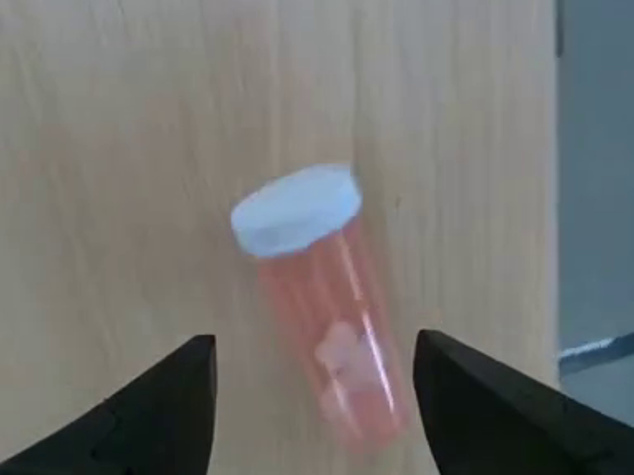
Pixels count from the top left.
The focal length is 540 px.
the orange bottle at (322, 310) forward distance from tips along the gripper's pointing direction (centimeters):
2.1
